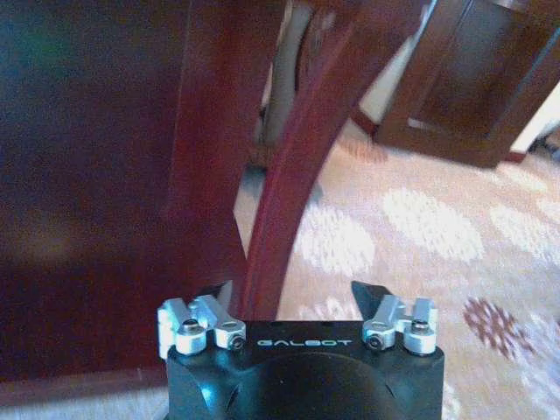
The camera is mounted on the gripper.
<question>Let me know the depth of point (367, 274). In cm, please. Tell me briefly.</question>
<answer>From the lens, point (367, 274) is about 97.2 cm away.</answer>
